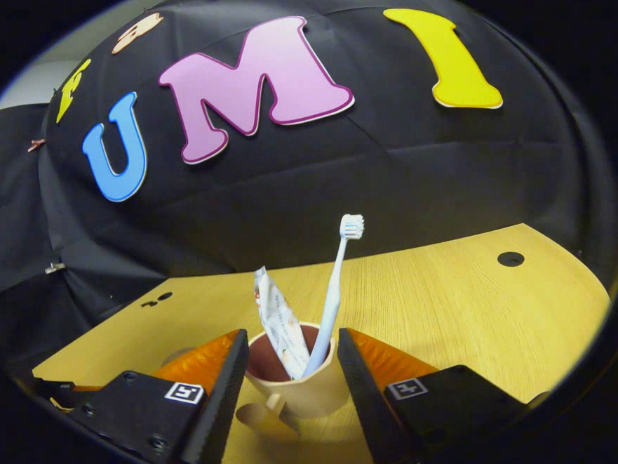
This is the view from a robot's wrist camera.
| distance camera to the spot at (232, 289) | 19.7 inches |
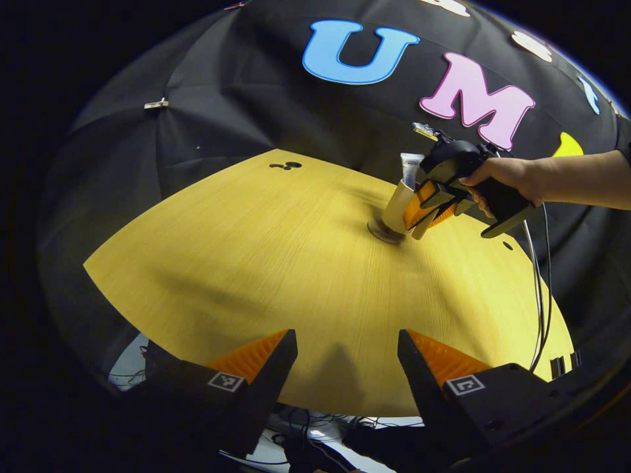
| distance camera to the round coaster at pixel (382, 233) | 16.4 inches |
